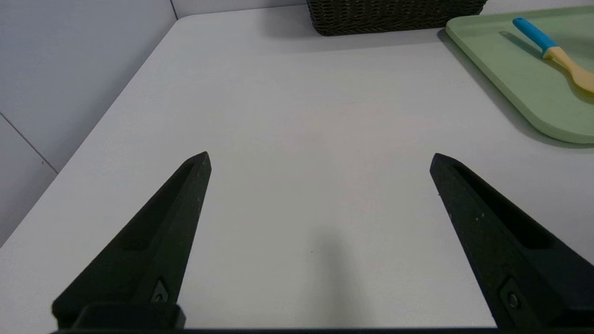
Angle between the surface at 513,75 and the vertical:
90°
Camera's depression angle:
45°
